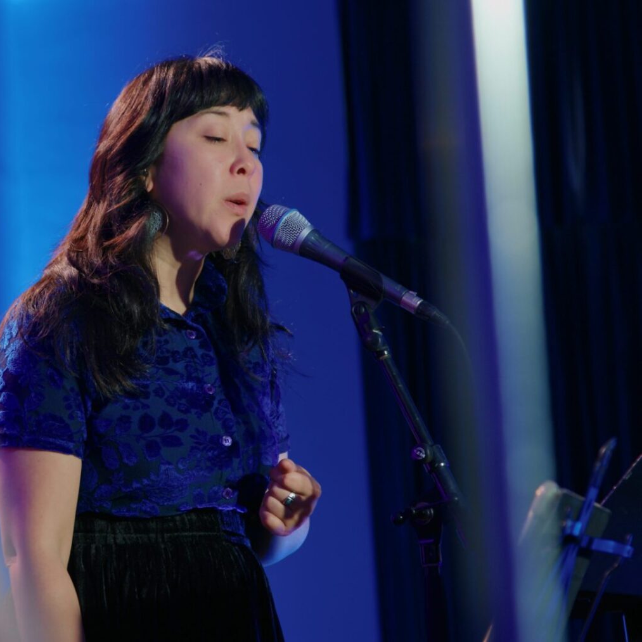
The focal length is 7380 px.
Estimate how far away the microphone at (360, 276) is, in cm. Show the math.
Opposite edges: (258, 216), (448, 321)
Physical size across the line of sight ~ 21.8 cm
Size in pixels = sqrt((448 - 258)**2 + (321 - 216)**2) = 217 px
Distance from the camera = focal length * physical size / size in pixels = 7380 * 21.8 / 217 = 741.4 cm
